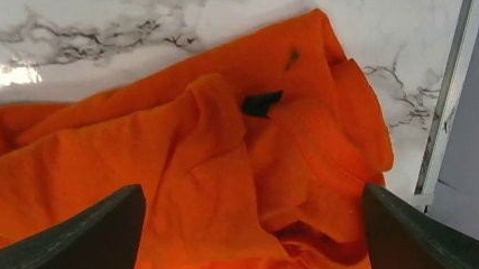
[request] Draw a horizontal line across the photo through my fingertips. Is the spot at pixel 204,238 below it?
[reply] yes
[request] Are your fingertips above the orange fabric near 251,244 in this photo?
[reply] yes
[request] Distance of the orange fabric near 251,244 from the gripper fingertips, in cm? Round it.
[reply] 7 cm
